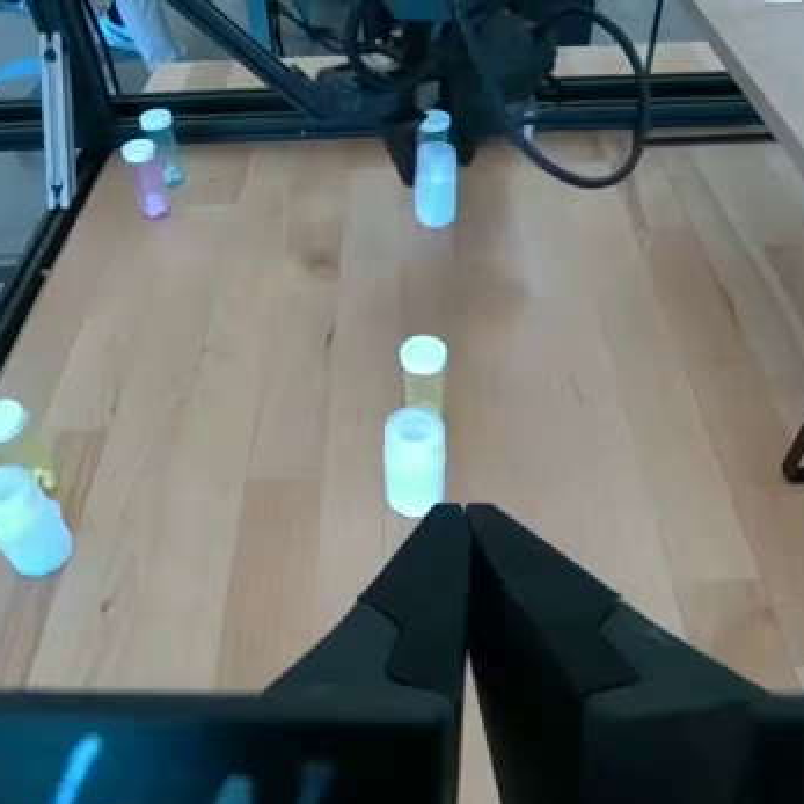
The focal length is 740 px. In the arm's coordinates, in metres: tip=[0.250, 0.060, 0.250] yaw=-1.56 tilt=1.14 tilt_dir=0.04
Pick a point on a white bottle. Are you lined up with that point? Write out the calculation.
White bottle: at (19, 517)
Spot straight below the gripper: below the picture
Offset right in the picture ≈ -0.215 m
Offset up in the picture ≈ 0.159 m
Picture right, in the arm's axes = (cos(yaw), sin(yaw)) = (cos(-1.56), sin(-1.56)) = (0.011, -1.000)
Picture up, in the arm's axes = (-sin(yaw), cos(yaw)) = (1.000, 0.011)
Move = offset right × picture right + offset up × picture up = -0.215 × (0.011, -1.000) + 0.159 × (1.000, 0.011) = (0.157, 0.217) m
New position = tip + move = (0.250, 0.060) + (0.157, 0.217) = (0.407, 0.277) m
Length of the move = √(0.157² + 0.217²) = 0.268 m
Lined up (within 0.02 m)? 0.268 ≥ 0.02, so no
